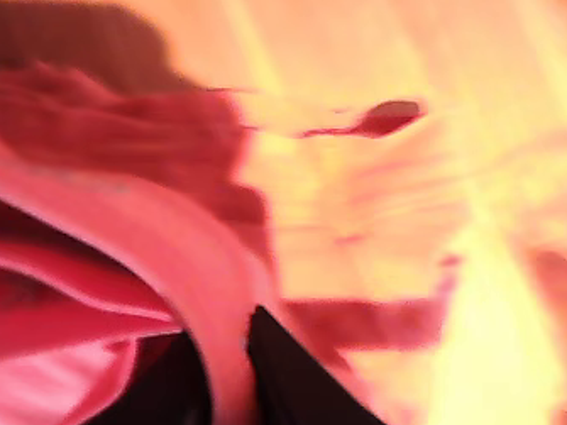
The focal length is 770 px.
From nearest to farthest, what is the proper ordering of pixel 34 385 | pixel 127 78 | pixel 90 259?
pixel 90 259 → pixel 34 385 → pixel 127 78

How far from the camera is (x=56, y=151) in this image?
22.2cm

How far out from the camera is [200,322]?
0.374 ft

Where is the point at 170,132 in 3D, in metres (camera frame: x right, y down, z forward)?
(-0.035, -0.025, 0.236)

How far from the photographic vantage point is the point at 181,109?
0.238 metres

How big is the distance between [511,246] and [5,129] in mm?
163

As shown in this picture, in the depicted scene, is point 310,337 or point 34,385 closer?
point 34,385

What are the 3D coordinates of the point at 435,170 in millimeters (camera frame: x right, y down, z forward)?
(49, -14, 253)

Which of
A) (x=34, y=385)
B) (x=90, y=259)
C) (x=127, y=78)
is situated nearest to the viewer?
(x=90, y=259)

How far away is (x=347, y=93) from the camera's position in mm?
248

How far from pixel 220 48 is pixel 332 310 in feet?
0.295

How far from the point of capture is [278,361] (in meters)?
0.109

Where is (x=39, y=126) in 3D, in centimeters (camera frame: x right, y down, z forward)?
(-7.2, -2.6, 22.3)

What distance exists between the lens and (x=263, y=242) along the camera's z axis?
0.243 m

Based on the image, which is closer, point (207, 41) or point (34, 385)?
point (34, 385)

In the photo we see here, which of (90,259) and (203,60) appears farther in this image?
(203,60)

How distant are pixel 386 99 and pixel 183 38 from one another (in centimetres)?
6.8

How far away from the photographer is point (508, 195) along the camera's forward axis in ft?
0.843

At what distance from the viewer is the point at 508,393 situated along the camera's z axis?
25.5 centimetres

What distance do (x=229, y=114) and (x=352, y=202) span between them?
49 mm

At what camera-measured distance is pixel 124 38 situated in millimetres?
235

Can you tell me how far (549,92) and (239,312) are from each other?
17.8cm
